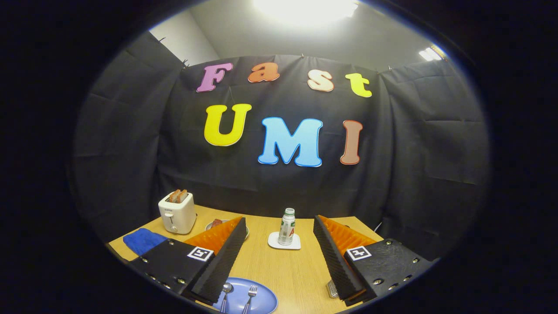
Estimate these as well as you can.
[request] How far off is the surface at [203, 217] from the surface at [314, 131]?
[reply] Roughly 832 mm.
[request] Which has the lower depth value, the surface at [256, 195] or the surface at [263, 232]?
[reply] The surface at [263, 232].
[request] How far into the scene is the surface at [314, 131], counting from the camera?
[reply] Roughly 754 mm.
